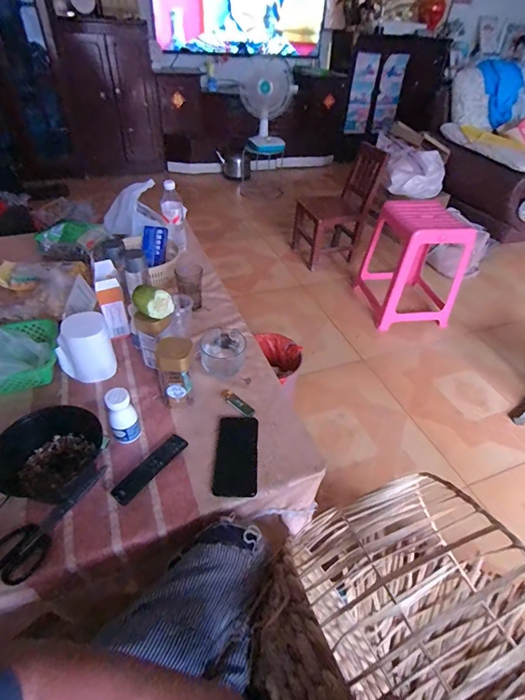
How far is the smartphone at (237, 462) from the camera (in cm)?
70.5
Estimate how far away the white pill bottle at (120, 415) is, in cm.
68.6
